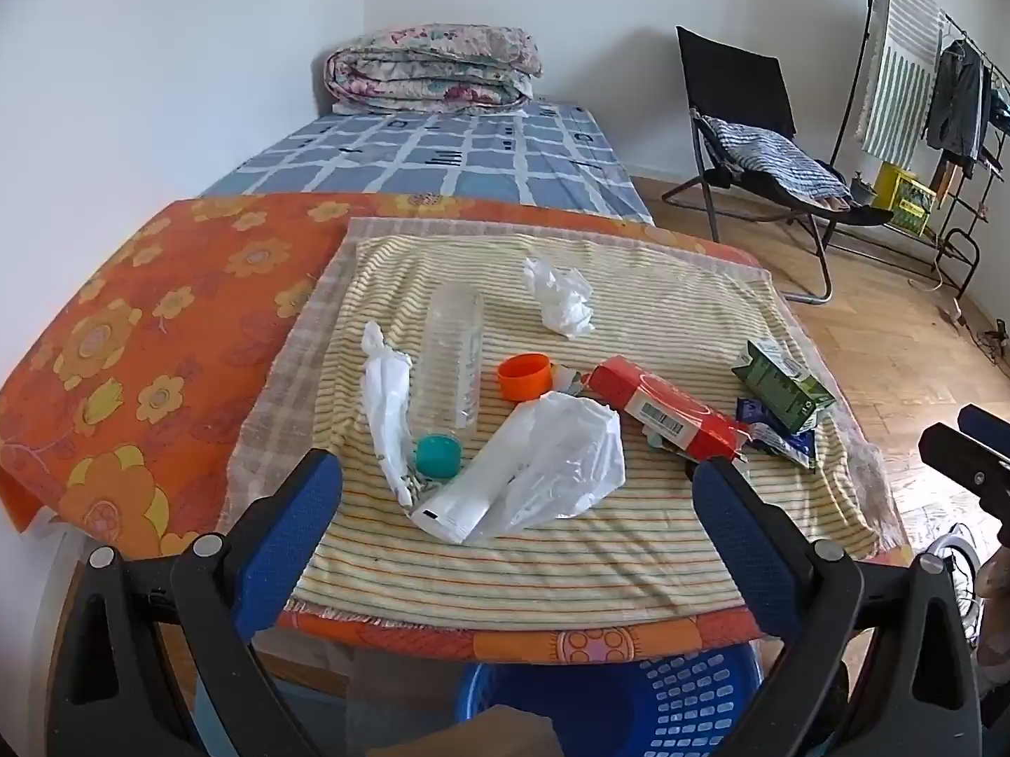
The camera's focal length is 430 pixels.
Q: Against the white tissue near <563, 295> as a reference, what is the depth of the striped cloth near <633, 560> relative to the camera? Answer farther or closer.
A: closer
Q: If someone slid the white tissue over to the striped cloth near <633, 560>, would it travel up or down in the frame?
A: down
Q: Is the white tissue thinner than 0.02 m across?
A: no
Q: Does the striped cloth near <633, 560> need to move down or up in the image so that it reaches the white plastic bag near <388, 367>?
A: up
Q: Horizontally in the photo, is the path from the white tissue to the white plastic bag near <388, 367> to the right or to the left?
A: left
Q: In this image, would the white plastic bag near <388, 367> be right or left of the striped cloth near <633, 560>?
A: left
